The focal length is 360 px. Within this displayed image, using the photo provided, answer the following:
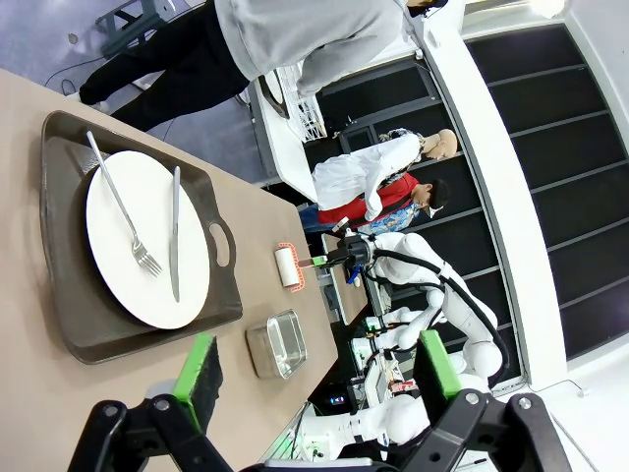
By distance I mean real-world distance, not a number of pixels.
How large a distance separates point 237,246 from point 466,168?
4482mm

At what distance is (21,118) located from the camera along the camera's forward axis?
0.939 feet

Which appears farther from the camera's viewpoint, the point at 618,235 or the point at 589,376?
the point at 618,235

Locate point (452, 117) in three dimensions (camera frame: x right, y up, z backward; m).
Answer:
(1.941, 1.731, -4.543)

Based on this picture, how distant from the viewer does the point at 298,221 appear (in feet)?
4.188

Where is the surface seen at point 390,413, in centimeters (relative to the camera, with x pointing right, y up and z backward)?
(24.0, -53.6, -101.0)

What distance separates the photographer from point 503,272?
13.736ft

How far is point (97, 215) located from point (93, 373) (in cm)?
17.8

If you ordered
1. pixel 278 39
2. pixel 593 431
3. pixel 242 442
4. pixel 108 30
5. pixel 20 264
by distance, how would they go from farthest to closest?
pixel 593 431, pixel 108 30, pixel 278 39, pixel 242 442, pixel 20 264

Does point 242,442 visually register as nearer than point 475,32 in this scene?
Yes

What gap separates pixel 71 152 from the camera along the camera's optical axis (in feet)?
1.184

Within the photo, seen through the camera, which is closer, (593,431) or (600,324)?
(593,431)

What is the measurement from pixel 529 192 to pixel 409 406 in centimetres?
402.0

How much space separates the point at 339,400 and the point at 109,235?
2610 millimetres

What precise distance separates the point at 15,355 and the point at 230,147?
9.306ft

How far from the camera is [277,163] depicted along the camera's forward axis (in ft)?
4.401

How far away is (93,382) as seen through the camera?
1.011ft

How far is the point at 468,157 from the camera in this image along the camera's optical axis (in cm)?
441.3

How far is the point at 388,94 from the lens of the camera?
4945 millimetres

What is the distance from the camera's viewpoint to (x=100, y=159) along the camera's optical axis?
37.5 centimetres

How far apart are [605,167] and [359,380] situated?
4.353 m

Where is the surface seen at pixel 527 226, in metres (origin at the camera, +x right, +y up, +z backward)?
(2.682, 0.185, -3.942)

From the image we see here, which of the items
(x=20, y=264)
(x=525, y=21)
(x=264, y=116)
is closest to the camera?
(x=20, y=264)
